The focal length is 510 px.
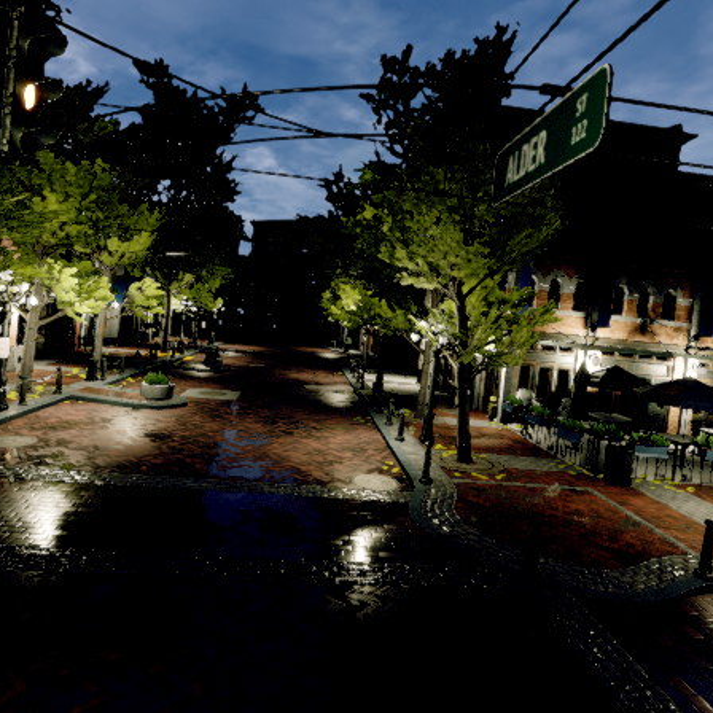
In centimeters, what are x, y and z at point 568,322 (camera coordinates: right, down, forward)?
(785, -130, 1871)

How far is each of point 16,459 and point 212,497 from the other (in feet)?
14.3

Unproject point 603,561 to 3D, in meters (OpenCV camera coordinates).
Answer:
(3.91, 3.20, 8.20)

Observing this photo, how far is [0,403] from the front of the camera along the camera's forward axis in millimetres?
13460

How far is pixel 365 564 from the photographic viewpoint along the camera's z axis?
7.38m

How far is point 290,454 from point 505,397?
9081mm

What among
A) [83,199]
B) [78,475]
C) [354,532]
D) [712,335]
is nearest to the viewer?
[354,532]

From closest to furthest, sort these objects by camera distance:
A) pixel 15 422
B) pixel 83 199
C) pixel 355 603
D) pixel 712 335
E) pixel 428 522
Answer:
pixel 355 603, pixel 428 522, pixel 15 422, pixel 83 199, pixel 712 335

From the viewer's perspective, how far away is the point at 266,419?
16.3 metres

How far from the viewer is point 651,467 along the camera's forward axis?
46.9 ft

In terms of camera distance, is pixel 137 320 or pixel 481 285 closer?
pixel 481 285

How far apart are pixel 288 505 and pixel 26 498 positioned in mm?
4281

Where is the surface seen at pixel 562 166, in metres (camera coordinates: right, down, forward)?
(1.34, -1.23, 3.23)

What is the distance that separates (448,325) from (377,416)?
7.70 meters

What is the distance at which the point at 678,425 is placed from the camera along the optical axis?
1941cm

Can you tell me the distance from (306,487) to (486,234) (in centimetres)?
656

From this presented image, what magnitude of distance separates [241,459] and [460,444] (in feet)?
17.4

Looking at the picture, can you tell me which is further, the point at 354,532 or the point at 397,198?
the point at 397,198

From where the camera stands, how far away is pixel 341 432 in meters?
15.5

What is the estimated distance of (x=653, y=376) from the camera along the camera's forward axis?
19362mm

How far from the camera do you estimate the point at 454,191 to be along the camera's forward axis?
1056cm

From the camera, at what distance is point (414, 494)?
33.4 feet

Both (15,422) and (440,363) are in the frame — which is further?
(440,363)
